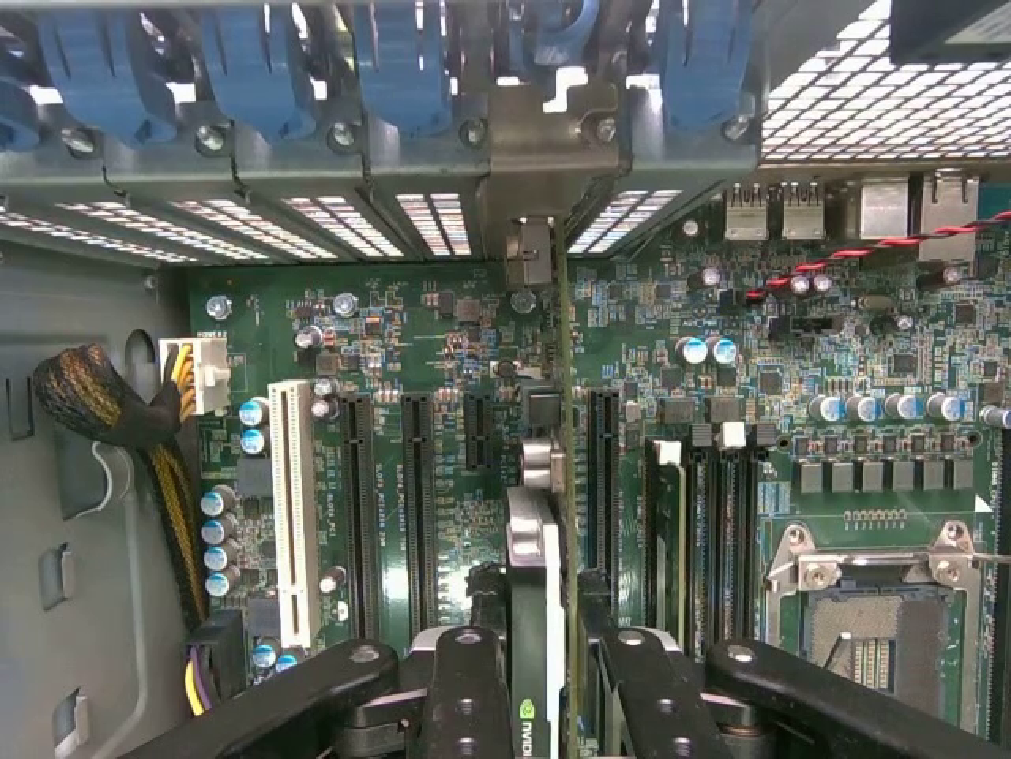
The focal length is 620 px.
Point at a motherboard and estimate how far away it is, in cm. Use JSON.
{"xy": [784, 451], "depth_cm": 21.1}
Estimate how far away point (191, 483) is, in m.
0.201
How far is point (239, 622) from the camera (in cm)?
20.8
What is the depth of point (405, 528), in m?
0.211
